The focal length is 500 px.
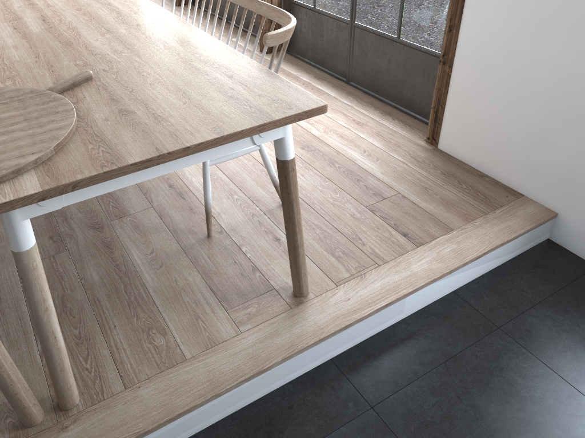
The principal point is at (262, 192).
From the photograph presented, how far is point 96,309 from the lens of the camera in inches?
71.0

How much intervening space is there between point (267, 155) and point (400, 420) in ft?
3.62

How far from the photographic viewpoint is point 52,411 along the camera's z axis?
58.4 inches

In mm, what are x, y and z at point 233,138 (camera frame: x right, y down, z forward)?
(-76, -137, 1289)

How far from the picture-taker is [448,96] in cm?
249

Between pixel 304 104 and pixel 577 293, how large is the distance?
140 cm

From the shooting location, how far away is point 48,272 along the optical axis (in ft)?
6.48

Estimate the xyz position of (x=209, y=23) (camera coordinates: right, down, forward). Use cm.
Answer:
(-50, -156, 466)

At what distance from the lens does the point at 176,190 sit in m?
2.42

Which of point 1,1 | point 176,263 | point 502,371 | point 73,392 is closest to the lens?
point 73,392

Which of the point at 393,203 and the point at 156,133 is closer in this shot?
the point at 156,133

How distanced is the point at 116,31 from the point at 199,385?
139 cm

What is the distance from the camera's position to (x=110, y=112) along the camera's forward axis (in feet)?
4.62

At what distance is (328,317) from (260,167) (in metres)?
1.02

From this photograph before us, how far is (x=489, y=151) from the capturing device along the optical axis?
2.38 meters

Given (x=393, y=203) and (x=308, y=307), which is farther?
(x=393, y=203)

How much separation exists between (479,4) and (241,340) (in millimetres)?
1718

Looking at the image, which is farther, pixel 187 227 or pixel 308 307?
pixel 187 227

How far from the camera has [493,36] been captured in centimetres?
216

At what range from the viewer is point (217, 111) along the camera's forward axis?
1.39 m

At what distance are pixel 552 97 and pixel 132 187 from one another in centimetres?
188

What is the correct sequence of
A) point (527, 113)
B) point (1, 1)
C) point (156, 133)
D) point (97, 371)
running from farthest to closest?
point (1, 1)
point (527, 113)
point (97, 371)
point (156, 133)

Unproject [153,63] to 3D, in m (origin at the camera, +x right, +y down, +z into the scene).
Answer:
(-0.37, -0.44, 1.71)
